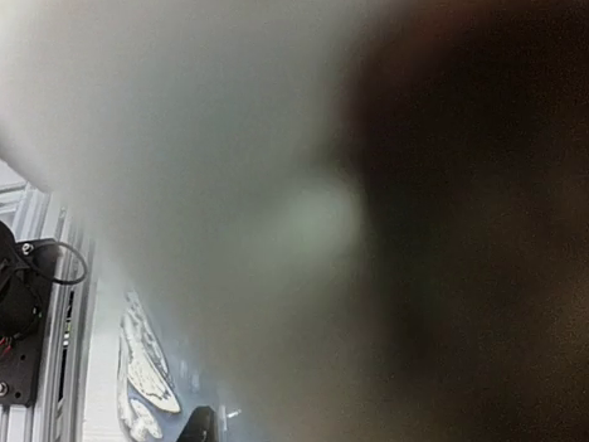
Query: Camera distance of the point at (74, 285)?
Options: 28 cm | 43 cm
Result: 43 cm
Query: The point at (50, 383) is how far from the point at (33, 301)?
Options: 9 cm | 4 cm | 2 cm
Result: 9 cm
Query: Estimate, in the real 3D scene, the distance from the point at (74, 285) to the point at (68, 244).
Options: 5 cm | 4 cm
Result: 5 cm
Query: Determine whether the point at (50, 383) or the point at (68, 244) is closer to the camera.
Options: the point at (68, 244) | the point at (50, 383)
Result: the point at (50, 383)
Query: Depth estimate for the point at (35, 353), please.
Options: 19 cm | 36 cm
Result: 36 cm
